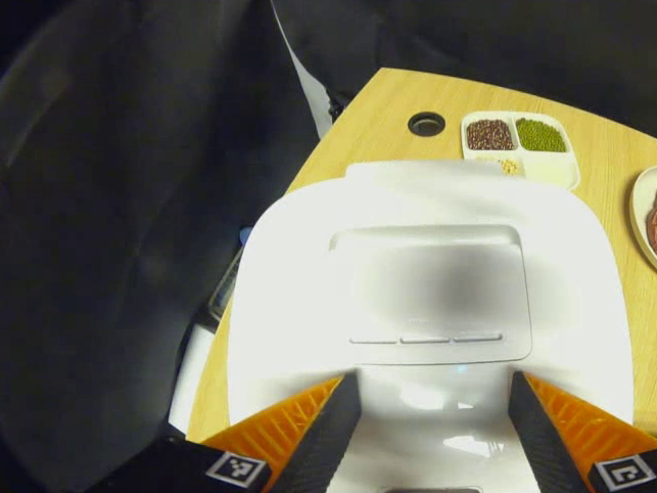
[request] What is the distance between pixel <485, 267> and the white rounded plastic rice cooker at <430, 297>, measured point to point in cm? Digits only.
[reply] 3.7
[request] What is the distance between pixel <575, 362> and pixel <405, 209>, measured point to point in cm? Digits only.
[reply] 14.4
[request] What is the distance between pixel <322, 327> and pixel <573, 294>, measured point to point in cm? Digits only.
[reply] 14.6
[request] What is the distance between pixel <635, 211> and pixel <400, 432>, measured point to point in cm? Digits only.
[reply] 39.0
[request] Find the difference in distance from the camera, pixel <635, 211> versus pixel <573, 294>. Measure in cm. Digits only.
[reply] 12.2
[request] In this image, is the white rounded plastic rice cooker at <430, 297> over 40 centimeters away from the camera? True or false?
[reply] false
